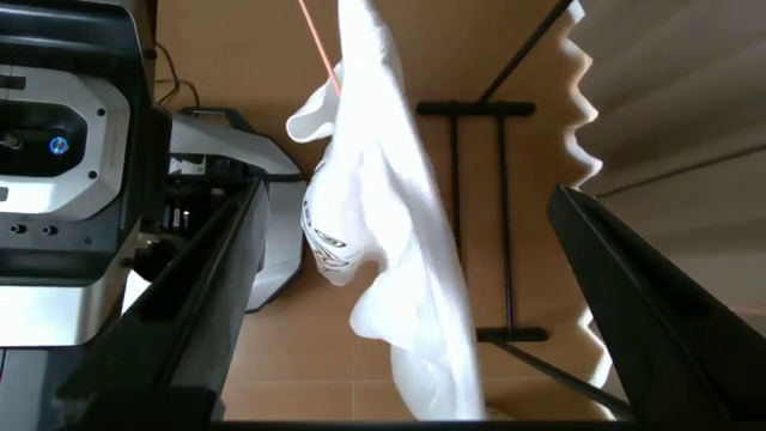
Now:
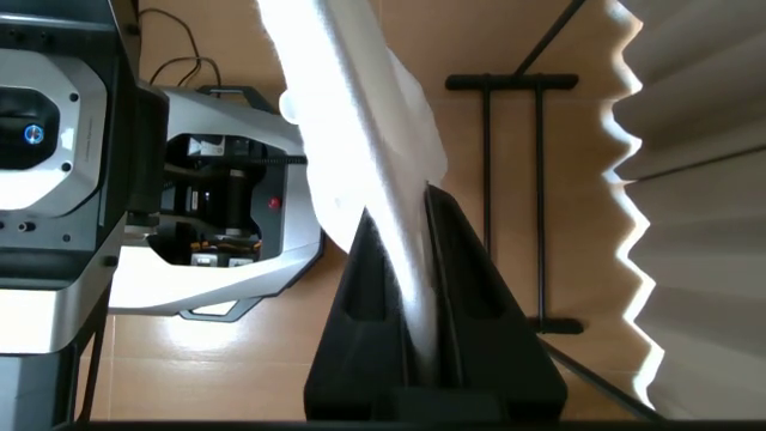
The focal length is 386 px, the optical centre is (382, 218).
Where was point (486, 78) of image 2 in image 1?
[453, 105]
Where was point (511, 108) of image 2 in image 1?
[475, 132]
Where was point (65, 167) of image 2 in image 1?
[91, 174]
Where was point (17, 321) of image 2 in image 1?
[43, 316]
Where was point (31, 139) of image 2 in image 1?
[56, 149]
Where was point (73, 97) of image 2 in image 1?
[100, 112]
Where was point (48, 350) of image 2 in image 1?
[73, 342]
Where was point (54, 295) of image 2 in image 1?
[80, 291]
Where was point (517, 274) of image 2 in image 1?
[486, 286]
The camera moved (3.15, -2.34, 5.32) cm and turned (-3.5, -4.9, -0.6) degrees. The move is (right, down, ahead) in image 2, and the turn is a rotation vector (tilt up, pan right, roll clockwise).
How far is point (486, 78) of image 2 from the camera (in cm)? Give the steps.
In image 1: (453, 105)
Lens distortion: small
Corrected for the turn = (453, 105) rotated by (3.5, 4.9, 0.6) degrees = (491, 77)
Disparity in x = 491 − 486 = 5 px, too small to triangulate
Depth by eye ≈ 121.5 cm
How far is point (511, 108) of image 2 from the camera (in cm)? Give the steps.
In image 1: (475, 132)
Lens distortion: small
Corrected for the turn = (475, 132) rotated by (3.5, 4.9, 0.6) degrees = (514, 106)
Disparity in x = 514 − 511 = 3 px, too small to triangulate
Depth by eye ≈ 123.6 cm
